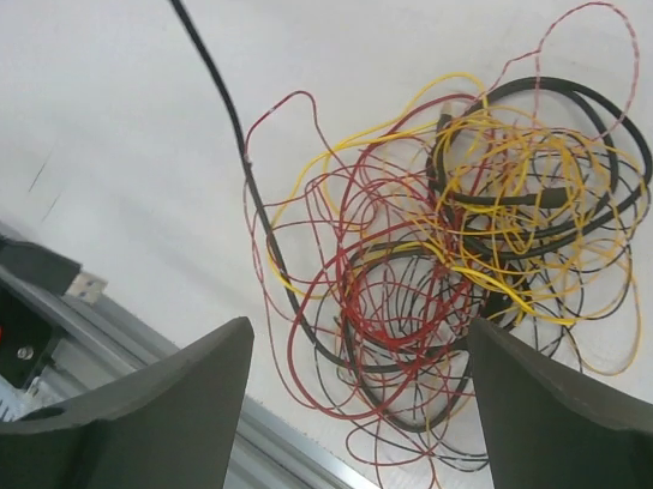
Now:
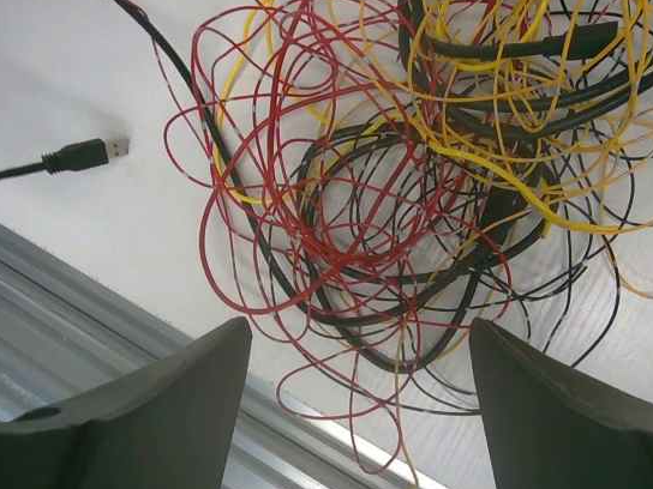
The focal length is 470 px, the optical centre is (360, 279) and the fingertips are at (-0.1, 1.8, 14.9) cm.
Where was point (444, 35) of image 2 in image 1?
[458, 188]
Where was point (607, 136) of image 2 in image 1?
[567, 257]
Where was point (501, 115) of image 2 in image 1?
[498, 242]
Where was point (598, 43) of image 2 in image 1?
[561, 199]
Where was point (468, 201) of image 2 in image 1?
[474, 302]
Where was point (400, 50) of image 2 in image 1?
[428, 198]
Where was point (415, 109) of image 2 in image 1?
[437, 236]
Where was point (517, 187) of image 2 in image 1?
[506, 291]
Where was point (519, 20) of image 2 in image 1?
[506, 181]
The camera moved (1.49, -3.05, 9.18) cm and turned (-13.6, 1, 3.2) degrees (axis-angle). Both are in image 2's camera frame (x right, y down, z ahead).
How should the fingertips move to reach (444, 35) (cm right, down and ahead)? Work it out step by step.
In image 1: (458, 188)
Lens distortion: small, but the point shifts too little to triangulate reliably
Depth ≈ 23.7 cm
Right of the camera ≈ 4.3 cm
Down from the camera ≈ -12.5 cm
From the fingertips = (right, down, depth) - fingertips = (4.3, -12.5, 23.7) - (-0.1, 1.8, 14.9) = (4.4, -14.3, 8.8) cm
If I closed now, would that point be between the fingertips? no
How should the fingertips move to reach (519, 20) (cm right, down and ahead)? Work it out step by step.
In image 1: (506, 181)
Lens distortion: small, but the point shifts too little to triangulate reliably
Depth ≈ 23.9 cm
Right of the camera ≈ 8.2 cm
Down from the camera ≈ -13.3 cm
From the fingertips = (right, down, depth) - fingertips = (8.2, -13.3, 23.9) - (-0.1, 1.8, 14.9) = (8.3, -15.1, 9.0) cm
If I closed now, would that point be between the fingertips? no
